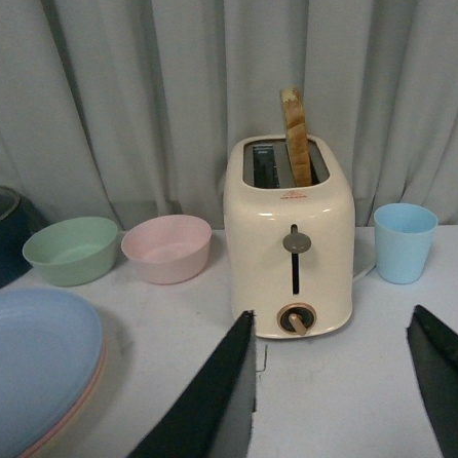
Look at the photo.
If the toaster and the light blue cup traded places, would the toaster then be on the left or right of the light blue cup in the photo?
right

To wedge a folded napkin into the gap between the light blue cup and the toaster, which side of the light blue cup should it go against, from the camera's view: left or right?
left

